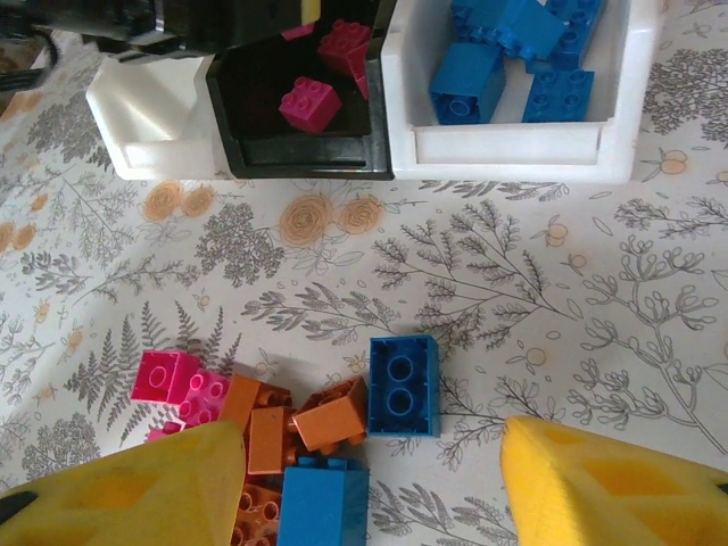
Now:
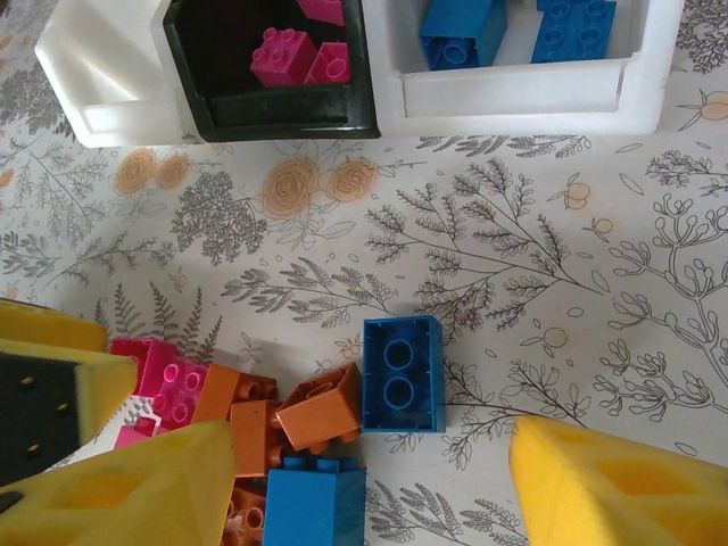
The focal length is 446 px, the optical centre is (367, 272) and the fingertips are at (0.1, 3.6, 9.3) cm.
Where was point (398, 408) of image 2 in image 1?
[399, 415]
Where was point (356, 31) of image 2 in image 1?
[376, 90]
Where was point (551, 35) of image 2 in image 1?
[539, 98]
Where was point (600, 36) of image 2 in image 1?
[579, 101]
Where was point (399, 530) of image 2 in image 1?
[397, 524]
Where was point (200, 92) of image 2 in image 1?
[235, 136]
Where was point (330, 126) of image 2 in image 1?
[350, 169]
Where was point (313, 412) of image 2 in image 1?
[324, 417]
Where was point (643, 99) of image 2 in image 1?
[616, 156]
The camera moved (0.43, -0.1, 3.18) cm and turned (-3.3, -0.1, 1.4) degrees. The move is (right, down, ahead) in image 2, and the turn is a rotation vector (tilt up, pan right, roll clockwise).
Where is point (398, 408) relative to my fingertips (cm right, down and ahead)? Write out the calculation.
In image 1: (399, 415)
Lens distortion: small
Corrected for the turn = (399, 415) rotated by (3.3, 0.1, -1.4) degrees = (402, 386)
Disparity in y = 386 − 408 = -22 px
Pixels from centre = 386 − 272 = 114 px
Depth = (focal length × move down − pixels from centre × move ahead) / disparity = (446 × (-0.1) − 114 × 3.18) / (-22) = (-44.6 − 362.52) / (-22) = -407.12 / (-22) = 18.5 cm
Right of the camera = (x − centre x) × depth / focal length = (398 − 367) × 18.5 / 446 = 1.3 cm
Down from the camera = (y − centre y) × depth / focal length = (408 − 272) × 18.5 / 446 = 5.6 cm
From the fingertips = (right, down, depth) − fingertips = (1.3, 5.6, 18.5) − (0.1, 3.6, 9.3) = (1.2, 2.0, 9.2) cm
Would the fingertips close on that exact spot? no
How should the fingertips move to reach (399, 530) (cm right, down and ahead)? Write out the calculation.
In image 1: (397, 524)
Lens distortion: small
Corrected for the turn = (397, 524) rotated by (3.3, 0.1, -1.4) degrees = (403, 490)
Disparity in y = 490 − 530 = -40 px
Pixels from centre = 490 − 272 = 218 px
Depth = (focal length × move down − pixels from centre × move ahead) / disparity = (446 × (-0.1) − 218 × 3.18) / (-40) = (-44.6 − 693.24) / (-40) = -737.84 / (-40) = 18.4 cm
Right of the camera = (x − centre x) × depth / focal length = (399 − 367) × 18.4 / 446 = 1.3 cm
Down from the camera = (y − centre y) × depth / focal length = (530 − 272) × 18.4 / 446 = 10.6 cm
From the fingertips = (right, down, depth) − fingertips = (1.3, 10.6, 18.4) − (0.1, 3.6, 9.3) = (1.2, 7.0, 9.1) cm
Would the fingertips close on that exact spot? no
